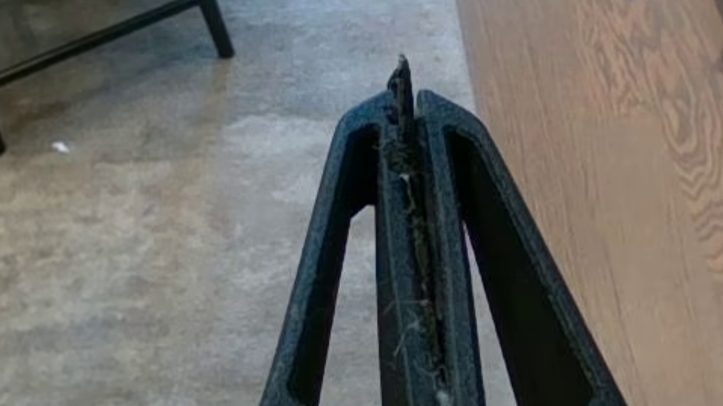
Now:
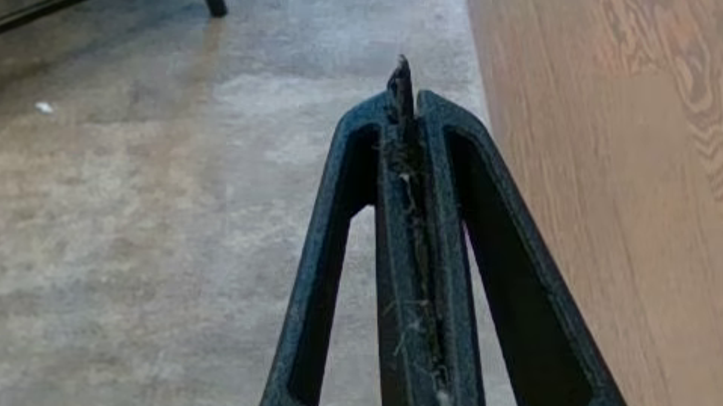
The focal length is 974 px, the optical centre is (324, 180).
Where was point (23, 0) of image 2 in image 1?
[39, 41]
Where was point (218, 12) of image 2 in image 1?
[225, 54]
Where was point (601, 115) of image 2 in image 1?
[591, 156]
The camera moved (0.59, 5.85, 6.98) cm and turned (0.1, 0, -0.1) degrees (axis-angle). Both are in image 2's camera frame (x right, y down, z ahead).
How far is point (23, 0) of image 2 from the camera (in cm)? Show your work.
In image 1: (39, 41)
Lens distortion: small
With the camera's turn undone = (39, 41) rotated by (-0.1, 0, 0.1) degrees = (39, 42)
Disparity in y = 42 - 0 = 42 px
Pixels from centre = 42 - 180 = -138 px
Depth = (focal length × move down - pixels from centre × move ahead) / disparity = (974 × 5.85 - (-138) × 6.98) / 42 = (5697.9 - (-963.24)) / 42 = 6661.14 / 42 = 158.6 cm
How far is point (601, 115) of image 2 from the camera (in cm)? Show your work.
In image 1: (591, 156)
Lens distortion: small
With the camera's turn undone = (591, 156) rotated by (-0.1, 0, 0.1) degrees = (591, 158)
Disparity in y = 158 - 115 = 43 px
Pixels from centre = 158 - 180 = -22 px
Depth = (focal length × move down - pixels from centre × move ahead) / disparity = (974 × 5.85 - (-22) × 6.98) / 43 = (5697.9 - (-153.56)) / 43 = 5851.46 / 43 = 136.1 cm
